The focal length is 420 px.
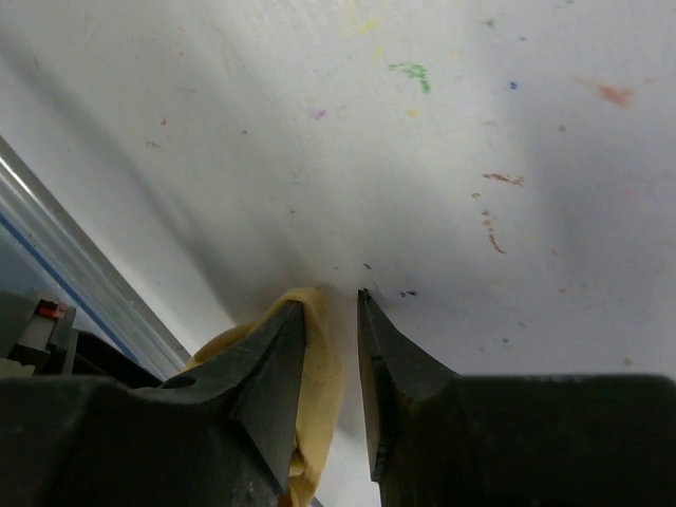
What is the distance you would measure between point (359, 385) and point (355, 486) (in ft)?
0.389

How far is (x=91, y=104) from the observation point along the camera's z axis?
0.516ft

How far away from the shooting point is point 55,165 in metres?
0.201

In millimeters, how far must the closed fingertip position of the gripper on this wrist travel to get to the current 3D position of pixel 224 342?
62

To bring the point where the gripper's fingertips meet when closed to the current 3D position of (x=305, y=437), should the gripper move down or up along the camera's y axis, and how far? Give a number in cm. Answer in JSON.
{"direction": "down", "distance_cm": 6.1}

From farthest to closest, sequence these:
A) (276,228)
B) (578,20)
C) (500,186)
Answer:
(276,228) > (500,186) > (578,20)

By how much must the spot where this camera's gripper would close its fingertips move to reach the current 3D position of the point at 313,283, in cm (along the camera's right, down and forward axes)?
(-0.7, -0.6, 0.8)

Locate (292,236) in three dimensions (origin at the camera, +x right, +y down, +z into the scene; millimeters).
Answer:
(-19, -5, 147)

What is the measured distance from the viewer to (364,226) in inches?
5.03

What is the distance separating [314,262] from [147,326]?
0.571 ft

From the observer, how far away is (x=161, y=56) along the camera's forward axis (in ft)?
0.414

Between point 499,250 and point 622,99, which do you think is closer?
point 622,99

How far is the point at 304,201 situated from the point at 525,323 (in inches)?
3.01

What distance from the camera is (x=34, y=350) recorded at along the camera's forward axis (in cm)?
10.9

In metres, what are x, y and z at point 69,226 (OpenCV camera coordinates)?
(-0.159, -0.014, 0.235)

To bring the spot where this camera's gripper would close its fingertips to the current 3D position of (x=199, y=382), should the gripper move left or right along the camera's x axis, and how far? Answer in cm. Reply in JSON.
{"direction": "left", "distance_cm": 2.0}

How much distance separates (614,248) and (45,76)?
0.203 meters

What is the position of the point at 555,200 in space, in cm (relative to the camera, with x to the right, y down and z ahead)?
(4.8, -1.2, 9.5)

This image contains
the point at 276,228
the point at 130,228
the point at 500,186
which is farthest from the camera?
the point at 130,228

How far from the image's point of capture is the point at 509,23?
0.079 metres

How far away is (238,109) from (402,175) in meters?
0.054

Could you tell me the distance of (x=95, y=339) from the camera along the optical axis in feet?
0.521

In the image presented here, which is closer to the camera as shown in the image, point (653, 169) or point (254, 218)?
point (653, 169)

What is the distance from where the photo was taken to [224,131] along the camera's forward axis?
13.2cm

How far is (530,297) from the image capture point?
11.4cm
